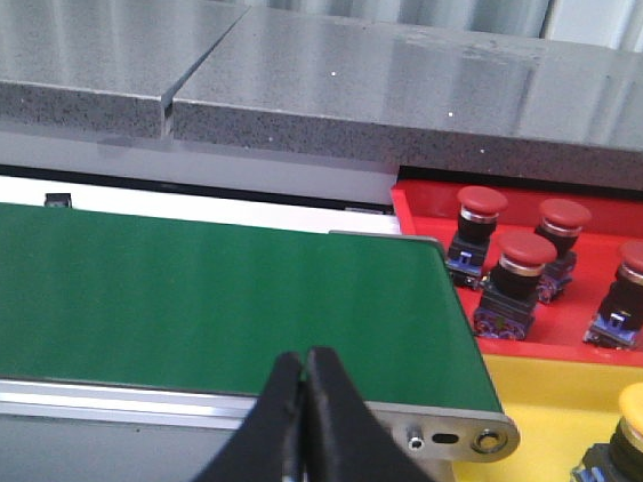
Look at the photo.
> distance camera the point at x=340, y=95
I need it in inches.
around 22.4 in
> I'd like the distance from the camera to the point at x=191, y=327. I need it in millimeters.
around 278 mm
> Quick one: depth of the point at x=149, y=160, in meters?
around 0.541 m
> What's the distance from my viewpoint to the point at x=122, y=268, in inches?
around 12.3 in
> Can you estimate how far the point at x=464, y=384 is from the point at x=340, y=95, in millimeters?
around 374 mm
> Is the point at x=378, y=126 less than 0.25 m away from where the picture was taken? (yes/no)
no
